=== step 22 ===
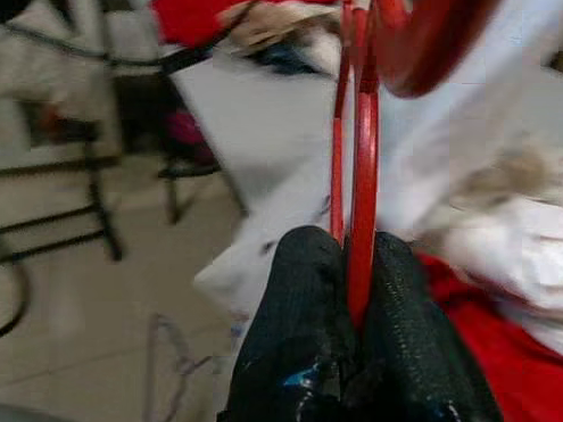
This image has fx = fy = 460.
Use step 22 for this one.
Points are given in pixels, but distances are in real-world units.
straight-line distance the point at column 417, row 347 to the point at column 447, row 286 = 28.2 cm
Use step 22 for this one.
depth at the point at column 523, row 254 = 28.6 cm
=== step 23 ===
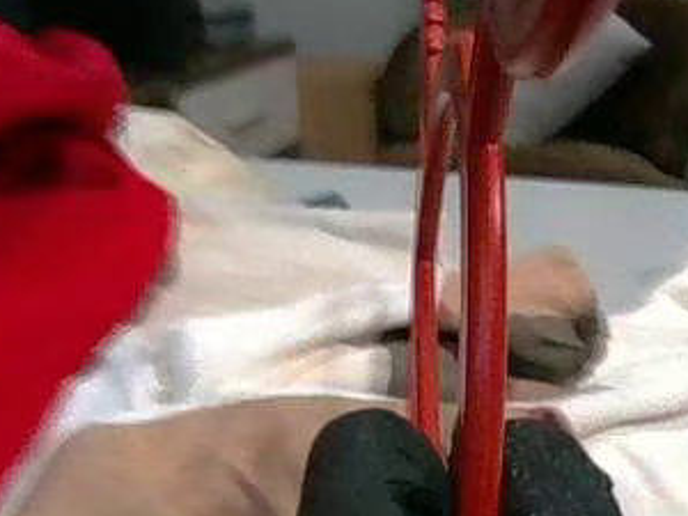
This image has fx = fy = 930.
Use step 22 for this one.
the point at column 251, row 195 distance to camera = 44.4 cm
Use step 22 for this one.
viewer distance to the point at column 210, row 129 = 55.2 cm
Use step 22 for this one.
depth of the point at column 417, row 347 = 6.1 cm
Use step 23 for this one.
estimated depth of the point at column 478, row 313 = 7.9 cm
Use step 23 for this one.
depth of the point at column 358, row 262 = 41.9 cm
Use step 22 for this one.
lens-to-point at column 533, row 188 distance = 36.8 cm
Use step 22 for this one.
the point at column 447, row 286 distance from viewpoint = 32.2 cm
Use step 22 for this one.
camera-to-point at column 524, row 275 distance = 27.8 cm
